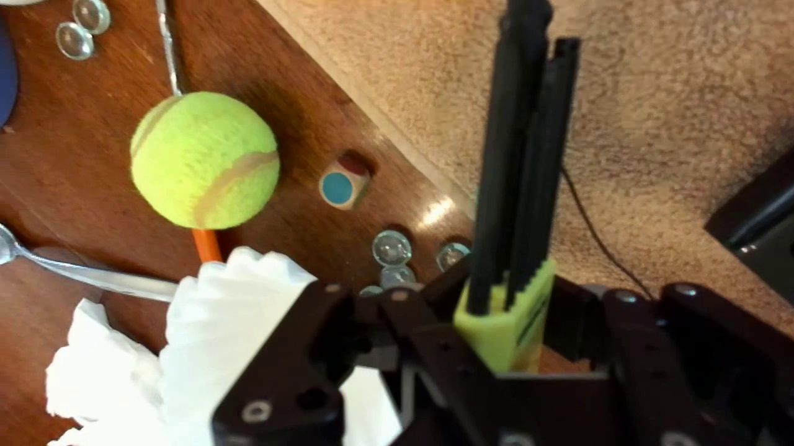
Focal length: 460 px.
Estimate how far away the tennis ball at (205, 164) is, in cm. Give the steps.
Real span ≈ 6.1 cm
Edges: (205, 92), (205, 228)
Span in pixels = 228 - 92 = 136 px
Distance from the camera = focal length · real span / span in pixels = 460 · 6.1 / 136 = 20.6 cm
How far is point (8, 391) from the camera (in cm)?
39.5
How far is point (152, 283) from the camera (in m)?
0.29
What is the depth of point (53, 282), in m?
0.33
